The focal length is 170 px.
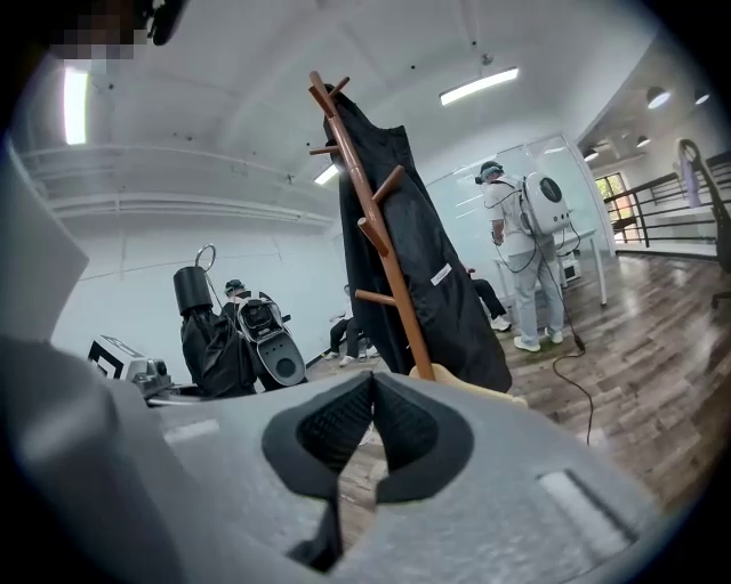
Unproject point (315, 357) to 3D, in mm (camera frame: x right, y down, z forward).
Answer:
(-991, 1292, 3099)

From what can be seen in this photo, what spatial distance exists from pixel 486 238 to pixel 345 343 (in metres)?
3.289

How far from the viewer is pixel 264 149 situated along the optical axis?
2.342 meters

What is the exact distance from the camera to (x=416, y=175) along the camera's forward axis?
0.368 metres

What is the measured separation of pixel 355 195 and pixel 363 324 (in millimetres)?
358

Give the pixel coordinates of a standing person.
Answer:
(521, 262)

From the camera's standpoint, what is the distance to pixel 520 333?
1.456m

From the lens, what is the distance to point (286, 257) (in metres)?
3.262

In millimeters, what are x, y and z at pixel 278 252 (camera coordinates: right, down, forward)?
(-1770, -740, 3152)

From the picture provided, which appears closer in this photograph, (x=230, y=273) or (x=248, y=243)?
(x=230, y=273)

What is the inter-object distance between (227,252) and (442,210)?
3.847m

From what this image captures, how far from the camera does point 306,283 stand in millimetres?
3482

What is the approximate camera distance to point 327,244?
14.111 ft

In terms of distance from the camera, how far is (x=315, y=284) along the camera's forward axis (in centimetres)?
364.8

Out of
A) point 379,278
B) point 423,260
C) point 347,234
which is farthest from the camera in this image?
point 347,234

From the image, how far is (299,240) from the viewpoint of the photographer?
3647 millimetres

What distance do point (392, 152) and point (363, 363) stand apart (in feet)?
8.050
